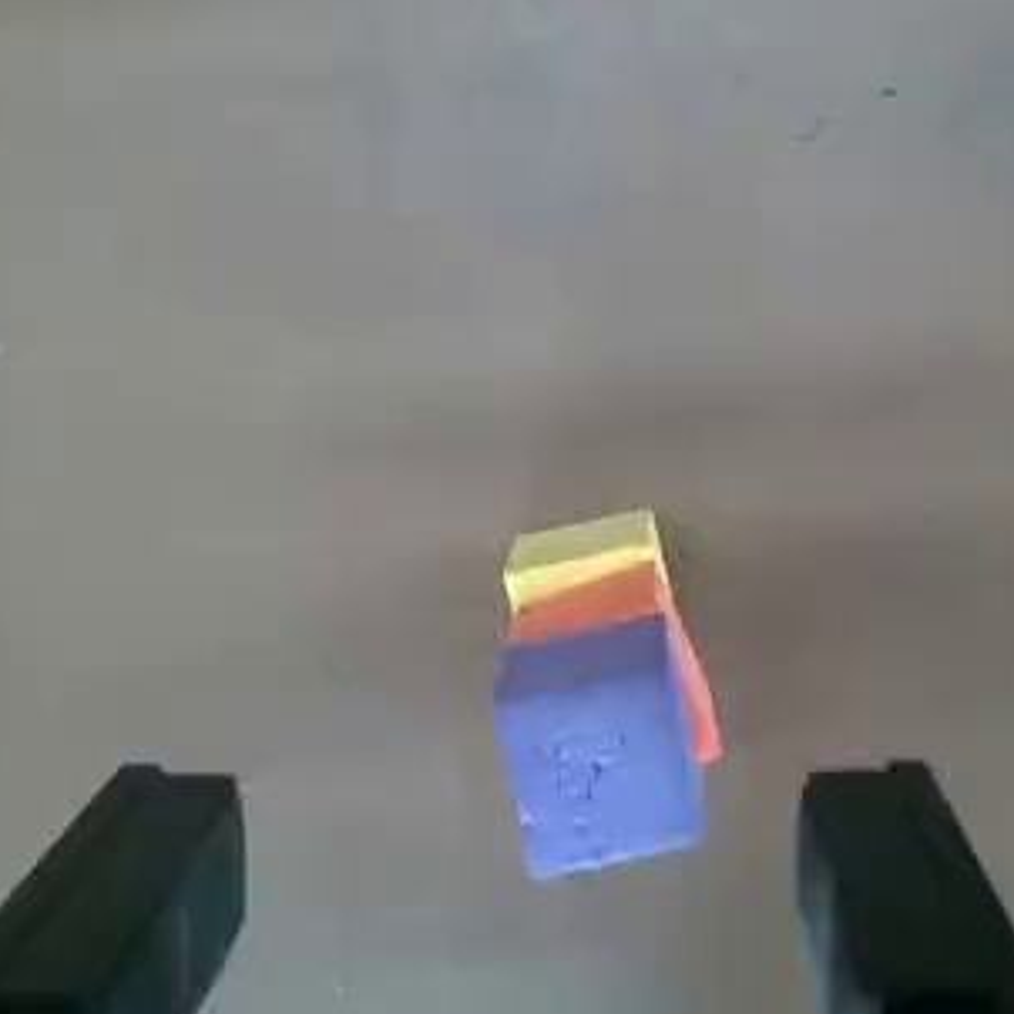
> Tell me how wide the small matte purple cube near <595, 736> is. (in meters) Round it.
0.06
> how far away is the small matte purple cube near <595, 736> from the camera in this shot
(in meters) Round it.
0.40
